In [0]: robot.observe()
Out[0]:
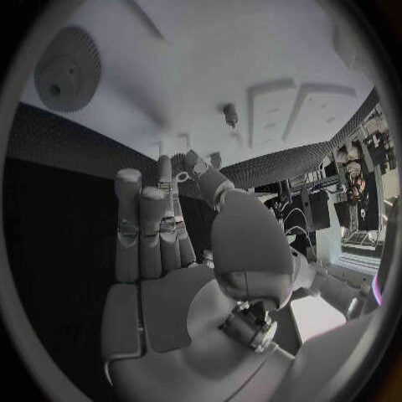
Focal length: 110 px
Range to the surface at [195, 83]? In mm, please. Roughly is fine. 78mm
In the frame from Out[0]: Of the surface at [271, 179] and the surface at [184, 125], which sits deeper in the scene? The surface at [271, 179]
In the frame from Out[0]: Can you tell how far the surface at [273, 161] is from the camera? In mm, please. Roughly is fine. 278mm
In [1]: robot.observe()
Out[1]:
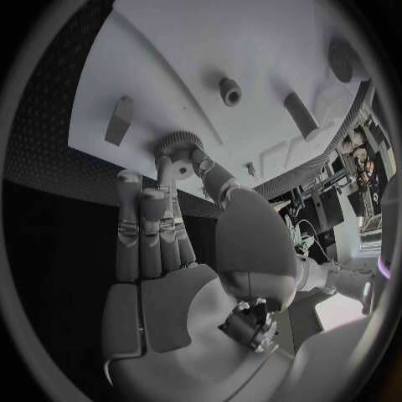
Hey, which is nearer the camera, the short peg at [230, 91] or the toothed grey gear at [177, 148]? The short peg
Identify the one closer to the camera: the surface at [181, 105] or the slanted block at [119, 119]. The slanted block at [119, 119]
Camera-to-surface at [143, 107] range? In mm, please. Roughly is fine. 74mm
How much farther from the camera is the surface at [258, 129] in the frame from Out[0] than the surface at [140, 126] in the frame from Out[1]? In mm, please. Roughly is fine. 49mm
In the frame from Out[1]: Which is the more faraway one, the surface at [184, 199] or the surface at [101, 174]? The surface at [184, 199]
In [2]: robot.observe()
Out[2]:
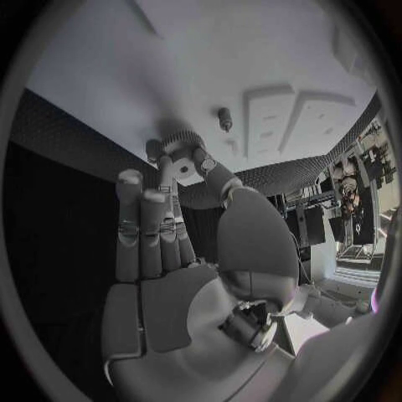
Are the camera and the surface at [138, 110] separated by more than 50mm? Yes
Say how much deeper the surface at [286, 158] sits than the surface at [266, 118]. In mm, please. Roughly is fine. 88mm
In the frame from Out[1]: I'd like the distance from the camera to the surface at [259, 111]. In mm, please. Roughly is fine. 86mm
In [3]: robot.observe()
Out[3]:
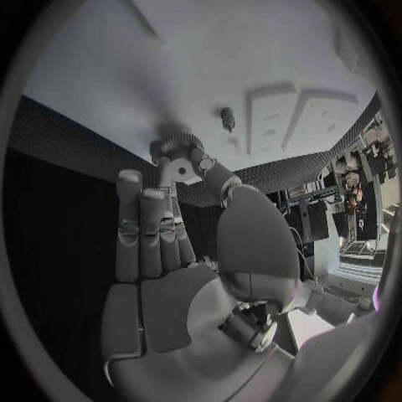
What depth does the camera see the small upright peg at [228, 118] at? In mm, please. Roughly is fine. 100mm
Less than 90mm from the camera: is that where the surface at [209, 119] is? No
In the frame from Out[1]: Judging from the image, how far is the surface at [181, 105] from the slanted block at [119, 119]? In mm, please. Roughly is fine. 51mm
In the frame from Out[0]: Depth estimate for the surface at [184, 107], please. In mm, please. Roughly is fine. 101mm
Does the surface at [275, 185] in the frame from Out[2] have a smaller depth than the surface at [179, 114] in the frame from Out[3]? No
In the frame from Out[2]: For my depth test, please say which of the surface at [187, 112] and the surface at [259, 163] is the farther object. The surface at [259, 163]
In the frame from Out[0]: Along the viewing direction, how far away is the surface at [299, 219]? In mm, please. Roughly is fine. 896mm
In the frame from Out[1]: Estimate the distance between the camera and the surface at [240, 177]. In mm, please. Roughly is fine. 238mm
